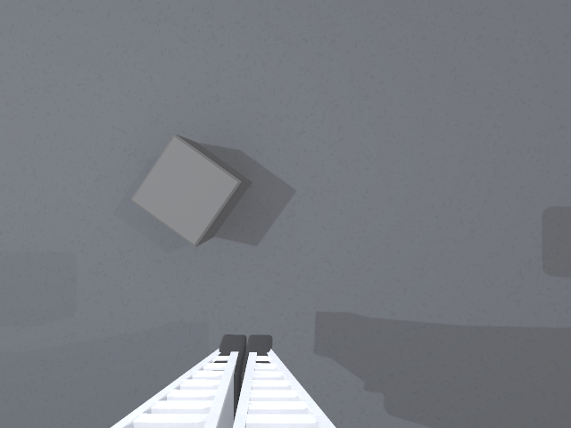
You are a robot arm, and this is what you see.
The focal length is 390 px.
How far does the camera sit from the block at x=190, y=190? Use inches. 5.7 inches
Roughly how far is the block at x=190, y=190 from pixel x=65, y=381 in the actual scene? Use inches. 4.7 inches
How far away does pixel x=558, y=277 sit from the point where this was shot? Use inches. 6.6 inches
camera to pixel x=231, y=139 distance pls
Use inches. 6.8 inches
